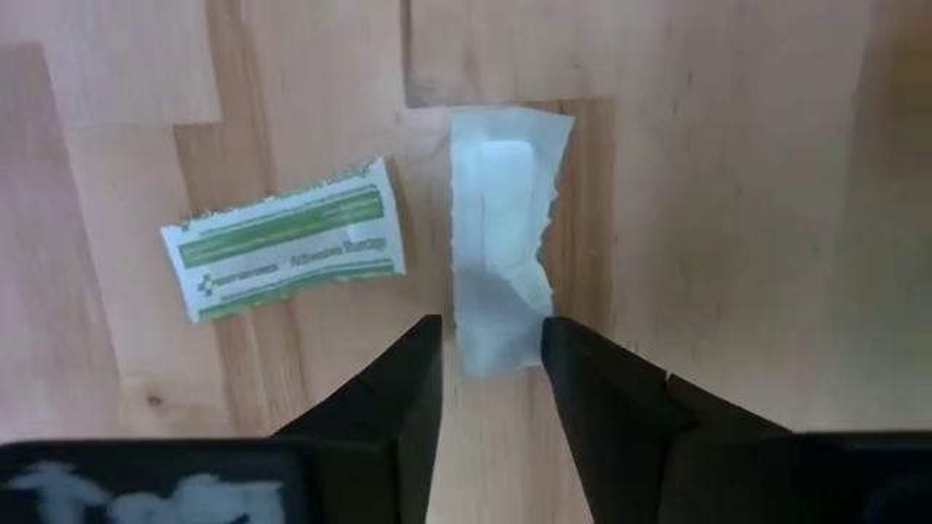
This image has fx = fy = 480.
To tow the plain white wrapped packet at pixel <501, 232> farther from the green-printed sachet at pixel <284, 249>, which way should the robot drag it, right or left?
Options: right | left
right

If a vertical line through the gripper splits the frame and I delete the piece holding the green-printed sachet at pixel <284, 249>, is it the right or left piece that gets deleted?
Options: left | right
left

